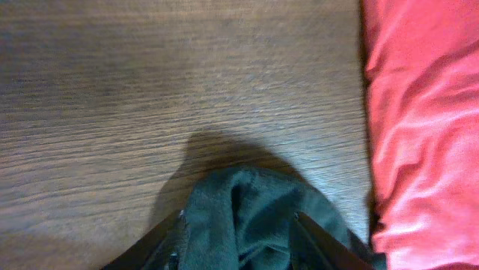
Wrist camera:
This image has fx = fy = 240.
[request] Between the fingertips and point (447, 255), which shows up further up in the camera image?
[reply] The fingertips.
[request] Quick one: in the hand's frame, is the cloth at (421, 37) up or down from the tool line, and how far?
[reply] 6.3 cm up.
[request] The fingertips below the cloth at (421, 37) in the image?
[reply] Yes.
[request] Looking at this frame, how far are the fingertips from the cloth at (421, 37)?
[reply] 17.6 cm.
